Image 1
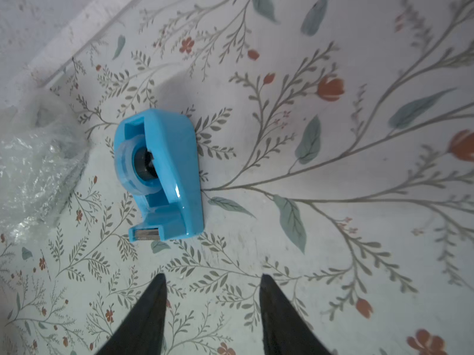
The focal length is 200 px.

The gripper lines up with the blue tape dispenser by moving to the left.
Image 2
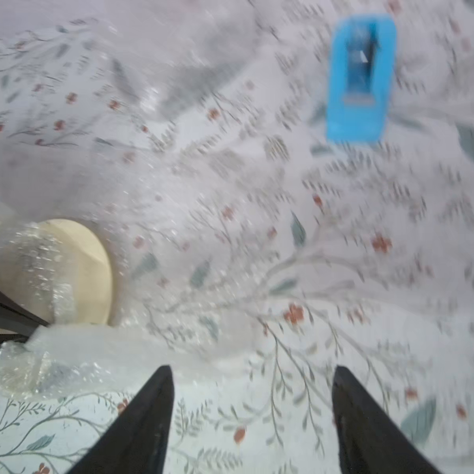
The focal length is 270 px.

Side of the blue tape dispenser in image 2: right.
